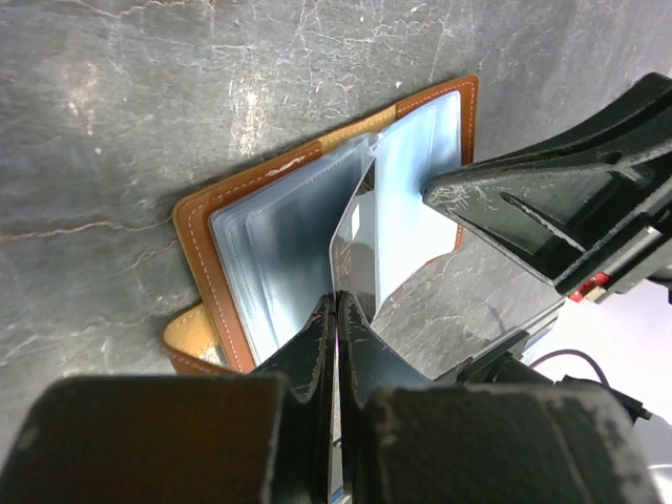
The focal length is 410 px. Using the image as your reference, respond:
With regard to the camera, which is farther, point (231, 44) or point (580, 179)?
point (580, 179)

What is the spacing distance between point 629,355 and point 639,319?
0.203 feet

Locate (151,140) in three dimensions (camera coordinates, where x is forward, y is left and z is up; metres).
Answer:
(0.108, 0.051, 0.030)

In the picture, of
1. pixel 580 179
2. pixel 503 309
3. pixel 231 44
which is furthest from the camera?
pixel 503 309

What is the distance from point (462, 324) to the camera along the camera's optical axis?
362 millimetres

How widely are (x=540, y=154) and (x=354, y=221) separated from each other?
0.101m

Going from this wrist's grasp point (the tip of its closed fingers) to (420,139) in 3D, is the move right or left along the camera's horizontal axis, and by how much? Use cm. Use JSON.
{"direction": "right", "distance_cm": 3.7}

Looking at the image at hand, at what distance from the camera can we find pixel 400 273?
0.733 feet

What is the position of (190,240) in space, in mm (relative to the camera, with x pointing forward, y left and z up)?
(125, 46, 4)

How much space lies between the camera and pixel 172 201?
0.120m

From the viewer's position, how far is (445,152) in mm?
205

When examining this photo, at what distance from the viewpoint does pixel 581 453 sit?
30 millimetres

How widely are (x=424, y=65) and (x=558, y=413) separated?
0.569 ft

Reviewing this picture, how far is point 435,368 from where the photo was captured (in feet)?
1.174

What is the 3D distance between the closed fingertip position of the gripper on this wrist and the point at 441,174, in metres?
0.091

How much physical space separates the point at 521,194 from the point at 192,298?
15.1 centimetres

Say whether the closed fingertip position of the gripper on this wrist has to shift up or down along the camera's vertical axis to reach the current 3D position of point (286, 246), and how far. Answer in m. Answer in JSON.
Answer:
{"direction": "up", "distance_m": 0.022}

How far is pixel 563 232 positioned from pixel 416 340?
13.8 cm

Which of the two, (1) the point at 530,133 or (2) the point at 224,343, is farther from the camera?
(1) the point at 530,133

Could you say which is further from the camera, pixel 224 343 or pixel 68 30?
pixel 224 343

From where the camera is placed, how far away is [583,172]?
0.177m

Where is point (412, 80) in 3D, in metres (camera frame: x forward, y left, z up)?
(0.174, -0.030, 0.074)

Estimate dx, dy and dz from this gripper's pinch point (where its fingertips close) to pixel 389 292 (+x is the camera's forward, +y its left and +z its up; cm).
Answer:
(6.8, -2.7, -0.1)

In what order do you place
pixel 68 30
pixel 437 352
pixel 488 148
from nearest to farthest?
pixel 68 30
pixel 488 148
pixel 437 352

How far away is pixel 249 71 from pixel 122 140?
0.041 meters

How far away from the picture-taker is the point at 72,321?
11.3cm

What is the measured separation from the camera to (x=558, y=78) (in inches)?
11.29
